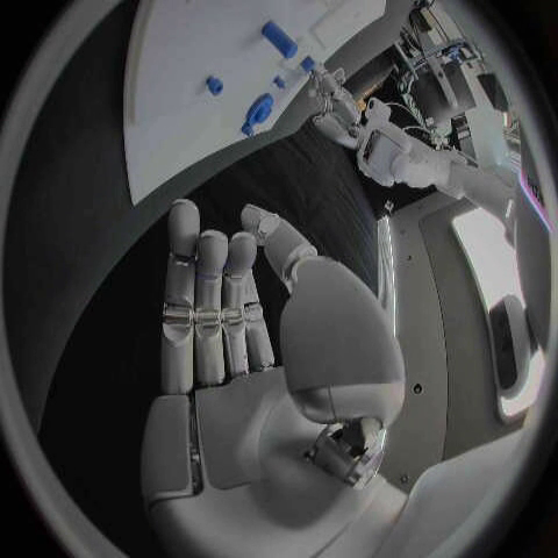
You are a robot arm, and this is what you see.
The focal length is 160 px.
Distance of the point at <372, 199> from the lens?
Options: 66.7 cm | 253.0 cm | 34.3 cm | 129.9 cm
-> 253.0 cm
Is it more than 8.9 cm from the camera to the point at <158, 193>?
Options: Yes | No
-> Yes
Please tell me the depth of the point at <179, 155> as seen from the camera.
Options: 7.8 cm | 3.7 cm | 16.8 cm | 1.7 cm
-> 16.8 cm
